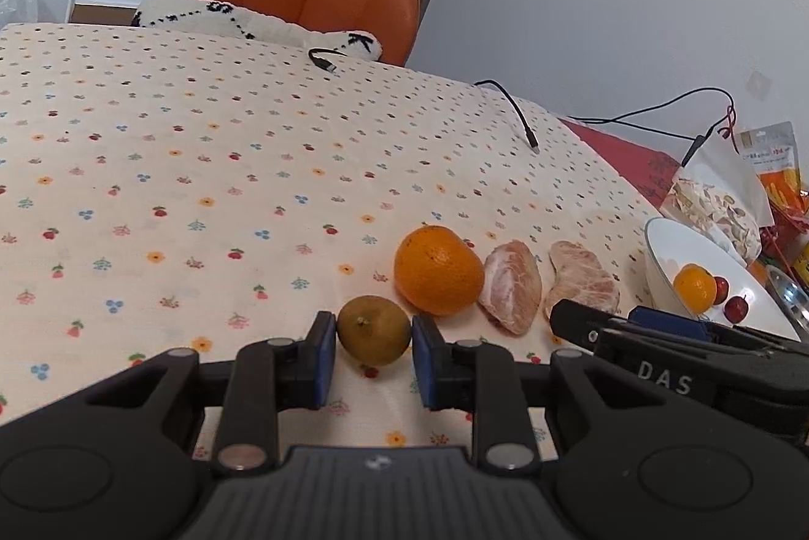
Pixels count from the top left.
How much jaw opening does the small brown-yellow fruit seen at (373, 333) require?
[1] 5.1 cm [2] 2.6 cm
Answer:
[2] 2.6 cm
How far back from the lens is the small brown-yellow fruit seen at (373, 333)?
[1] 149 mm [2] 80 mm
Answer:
[1] 149 mm
